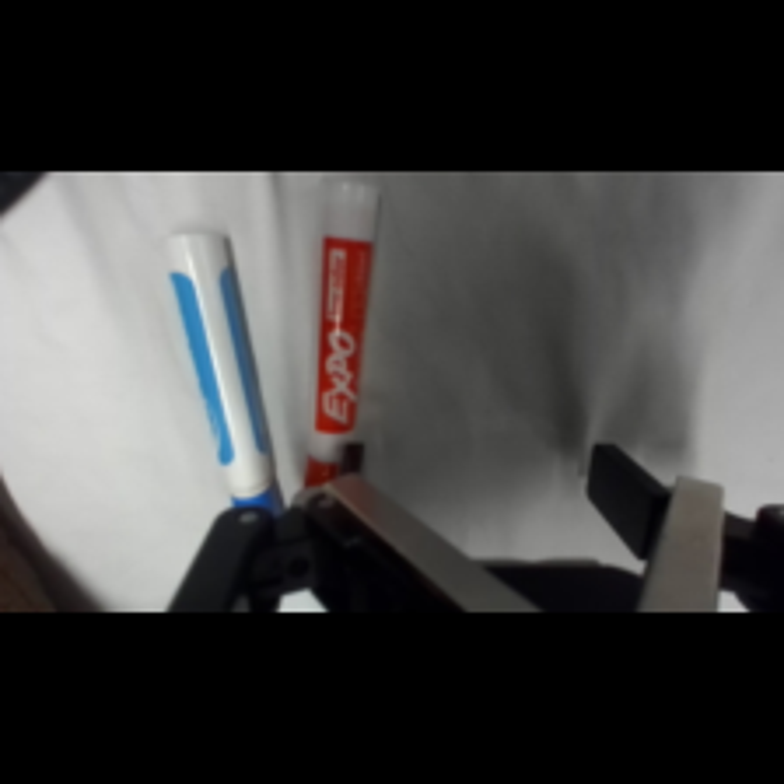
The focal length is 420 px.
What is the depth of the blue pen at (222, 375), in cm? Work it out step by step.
Real size ≈ 1.9 cm
Endpoints: (202, 380), (253, 368)
Apparent size = √((253 - 202)² + (380 - 368)²) = 52 px
Distance from the camera = focal length × real size / apparent size = 420 × 1.9 / 52 = 15.3 cm
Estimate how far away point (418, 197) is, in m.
0.136
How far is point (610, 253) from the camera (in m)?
0.140
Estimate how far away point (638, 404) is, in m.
0.156
